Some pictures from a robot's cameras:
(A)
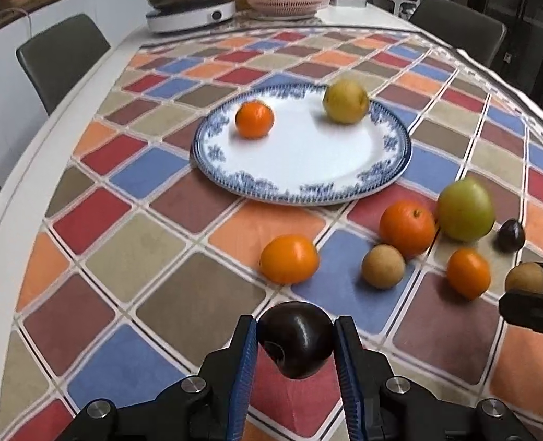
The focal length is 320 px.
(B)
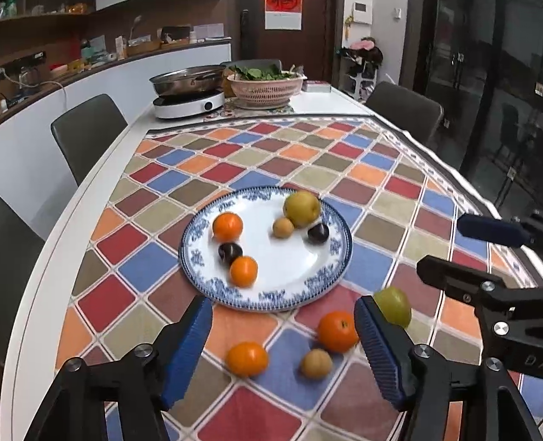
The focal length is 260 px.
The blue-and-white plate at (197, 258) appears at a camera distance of 309 millimetres.
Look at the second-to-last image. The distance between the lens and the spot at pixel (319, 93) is 379 millimetres.
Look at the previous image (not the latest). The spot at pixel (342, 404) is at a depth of 155 millimetres.
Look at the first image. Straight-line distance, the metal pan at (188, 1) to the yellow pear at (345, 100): 628 millimetres.
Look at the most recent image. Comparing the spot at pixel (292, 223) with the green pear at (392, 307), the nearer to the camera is the green pear at (392, 307).
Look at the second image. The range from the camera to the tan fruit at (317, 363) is 196 millimetres.
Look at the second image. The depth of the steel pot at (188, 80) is 681 millimetres.
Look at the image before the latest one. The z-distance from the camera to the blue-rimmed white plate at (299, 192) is 255 millimetres.
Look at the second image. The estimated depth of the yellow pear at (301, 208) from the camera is 335 millimetres.
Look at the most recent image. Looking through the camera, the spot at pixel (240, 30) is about 1848 millimetres away.
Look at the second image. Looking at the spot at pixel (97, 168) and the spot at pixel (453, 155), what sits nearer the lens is the spot at pixel (97, 168).
